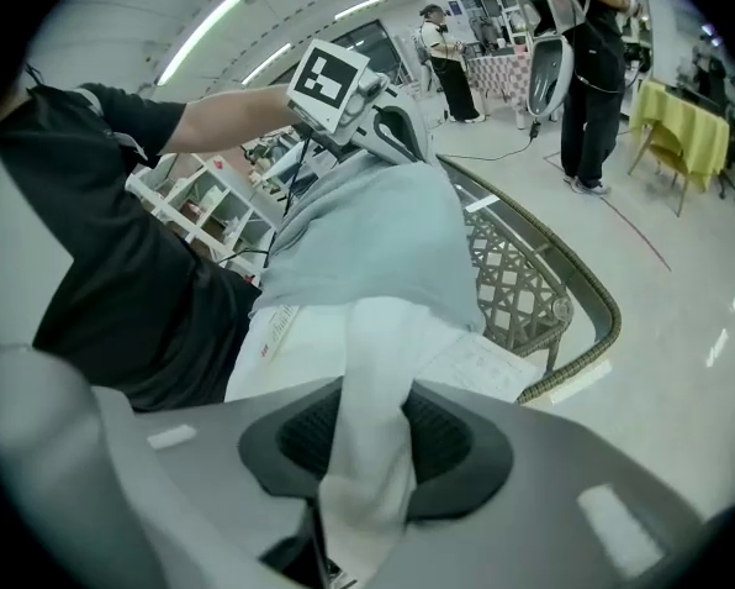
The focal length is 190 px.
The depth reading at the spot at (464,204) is 35 centimeters.
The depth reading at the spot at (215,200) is 177 centimeters.
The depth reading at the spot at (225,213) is 215 centimeters.
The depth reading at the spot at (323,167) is 146 centimeters.
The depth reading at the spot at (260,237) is 268 centimeters.
